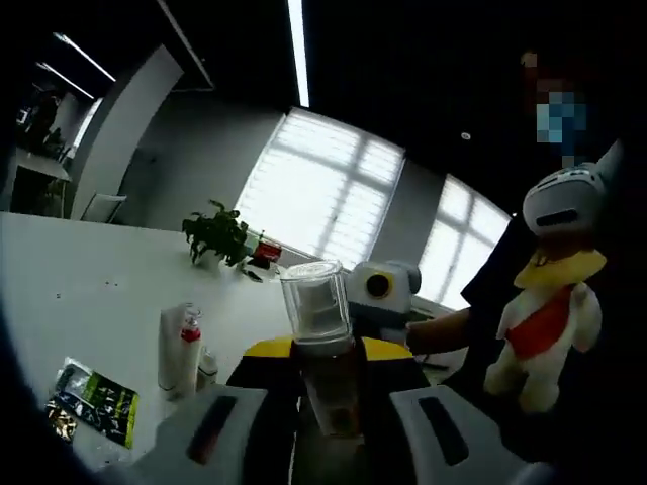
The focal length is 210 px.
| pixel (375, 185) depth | 266.0 centimeters |
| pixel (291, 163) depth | 259.4 centimeters |
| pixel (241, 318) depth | 66.3 centimeters |
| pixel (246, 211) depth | 254.4 centimeters |
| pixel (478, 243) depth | 269.6 centimeters |
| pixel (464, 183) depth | 272.6 centimeters |
